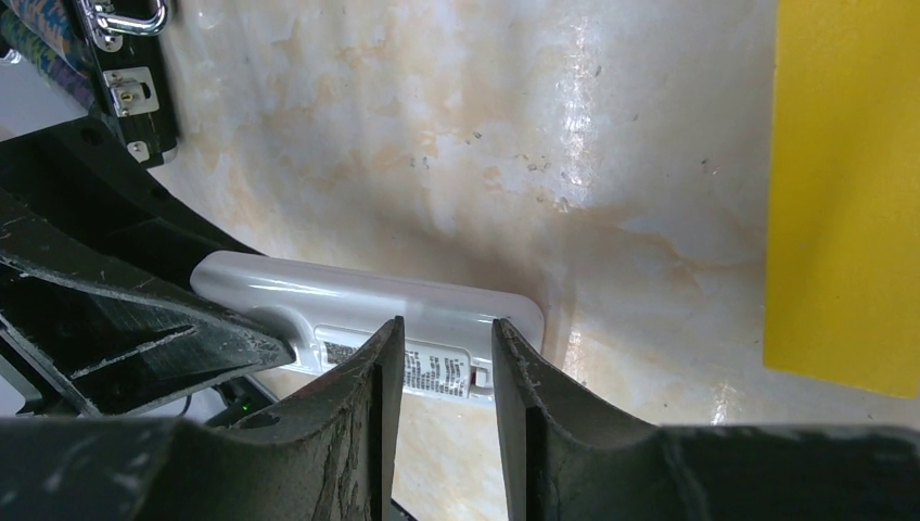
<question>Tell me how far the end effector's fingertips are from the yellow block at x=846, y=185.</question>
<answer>4.1in away.</answer>
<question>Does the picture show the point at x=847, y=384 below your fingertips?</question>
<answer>Yes.</answer>
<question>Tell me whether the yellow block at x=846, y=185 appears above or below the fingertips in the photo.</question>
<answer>In the photo, the yellow block at x=846, y=185 is above the fingertips.</answer>
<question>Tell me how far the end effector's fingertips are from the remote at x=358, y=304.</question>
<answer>1.3in away.</answer>
